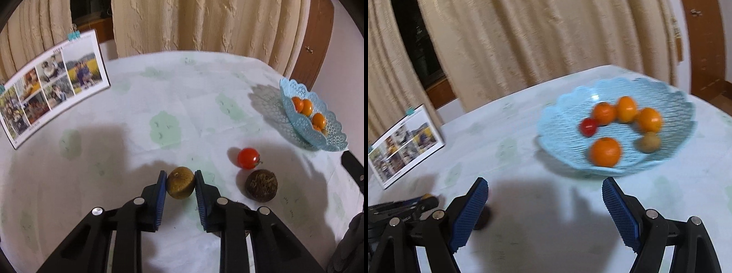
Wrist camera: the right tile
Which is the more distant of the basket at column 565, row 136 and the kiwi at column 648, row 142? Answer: The basket
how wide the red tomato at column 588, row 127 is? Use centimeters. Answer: 3 centimeters
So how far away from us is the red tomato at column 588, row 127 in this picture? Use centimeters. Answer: 25 centimeters
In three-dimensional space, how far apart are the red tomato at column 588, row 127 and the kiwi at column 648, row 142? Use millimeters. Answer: 94 millimeters
